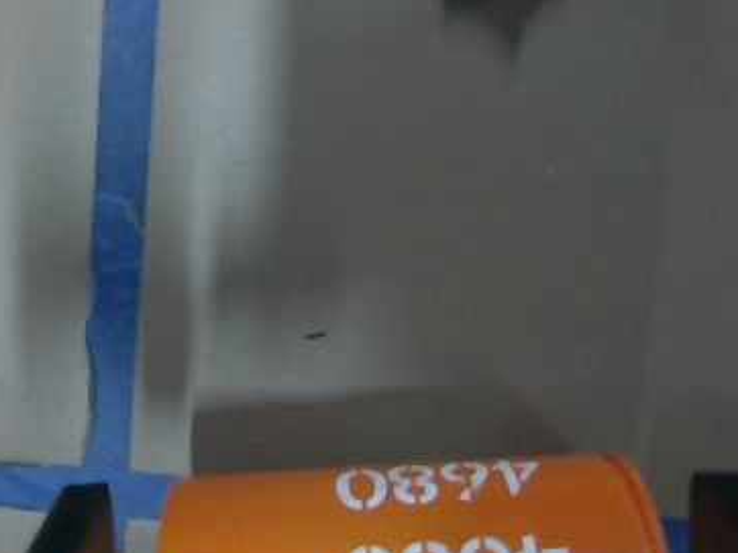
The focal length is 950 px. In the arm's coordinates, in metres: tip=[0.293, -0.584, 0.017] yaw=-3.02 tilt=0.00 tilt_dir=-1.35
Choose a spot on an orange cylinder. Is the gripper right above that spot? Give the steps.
Orange cylinder: at (406, 525)
Where the gripper would land: (393, 500)
Gap right in the image ≈ 0.002 m
Gap up in the image ≈ 0.001 m
Image right, in the arm's axes = (cos(yaw), sin(yaw)) = (cos(-3.02), sin(-3.02)) = (-0.993, -0.121)
Image up, in the arm's axes = (-sin(yaw), cos(yaw)) = (0.121, -0.993)
Move = gap right · image right + gap up · image up = 0.002 · (-0.993, -0.121) + 0.001 · (0.121, -0.993) = (-0.002, -0.001) m
Goal = tip + move = (0.293, -0.584) + (-0.002, -0.001) = (0.291, -0.585) m
Distance to move = √((-0.002)² + (-0.001)²) = 0.002 m
Lined up (within 0.02 m)? 0.002 < 0.02, so yes
